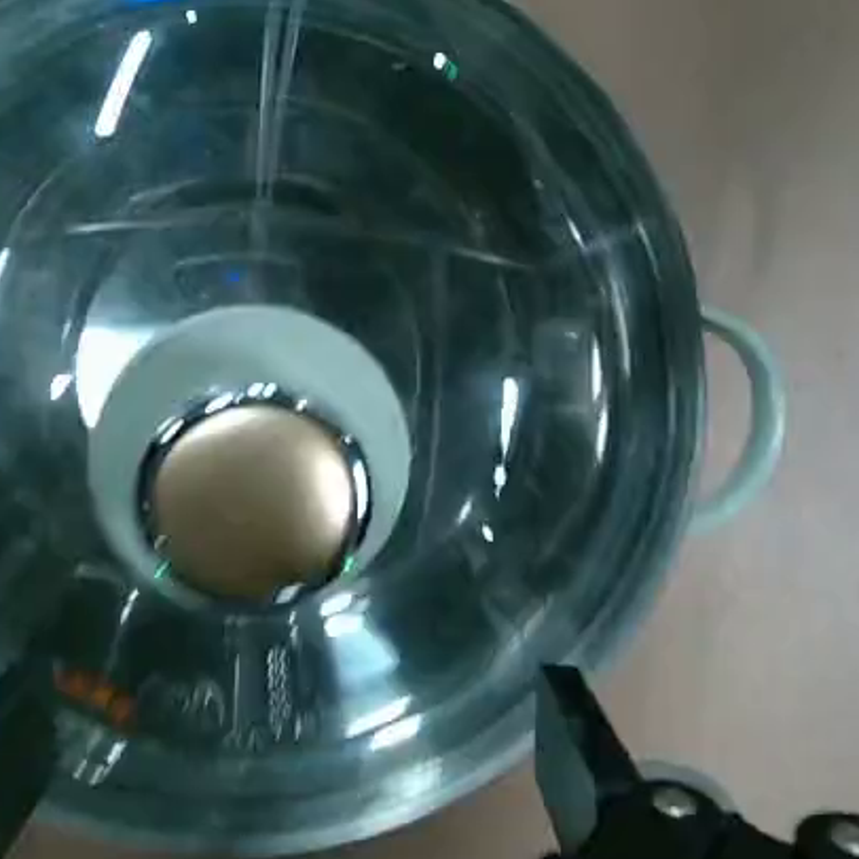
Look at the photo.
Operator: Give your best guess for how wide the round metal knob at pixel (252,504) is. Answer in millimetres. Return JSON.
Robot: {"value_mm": 36}
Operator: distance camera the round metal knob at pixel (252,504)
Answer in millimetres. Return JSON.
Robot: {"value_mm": 147}
